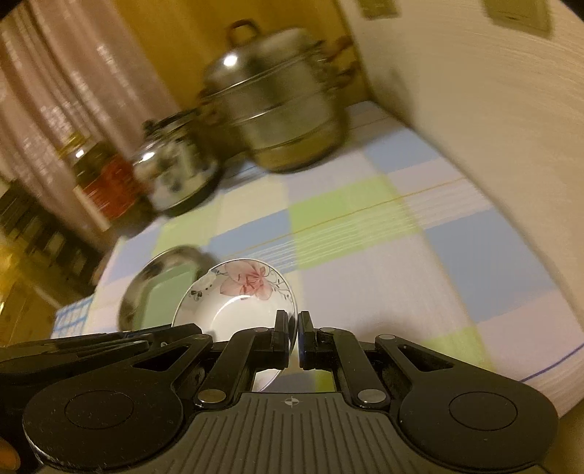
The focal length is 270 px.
Along the viewing direction, how far away is the surface at column 418, row 164? Answer in a sentence. From the viewpoint of this photo, the surface at column 418, row 164 is 41.5 cm away.
Which is farther from the spot the photo was taken from, the surface at column 242, row 197 or the surface at column 63, row 163? Answer in a sentence. Between the surface at column 242, row 197 and the surface at column 63, row 163, the greater distance from the camera belongs to the surface at column 63, row 163.
How far into the scene is the surface at column 141, row 117, counting from the camera? Answer in a sentence. The depth of the surface at column 141, row 117 is 134.5 cm.
How far into the scene is the surface at column 133, row 362, counting from the camera? Answer in a sentence. The distance from the camera to the surface at column 133, row 362 is 6.7 cm.
dist the surface at column 141, row 117 to the surface at column 418, row 164? Answer in a sentence. The real-world distance between the surface at column 141, row 117 and the surface at column 418, row 164 is approximately 161.5 cm.
The surface at column 242, row 197 is how far from the surface at column 260, row 314? Answer in a sentence. The distance of the surface at column 260, row 314 from the surface at column 242, row 197 is about 44.5 cm.
Checking: how far is the surface at column 515, row 332 from my camera right now? Answer in a sentence. Looking through the camera, the surface at column 515, row 332 is about 19.6 cm away.
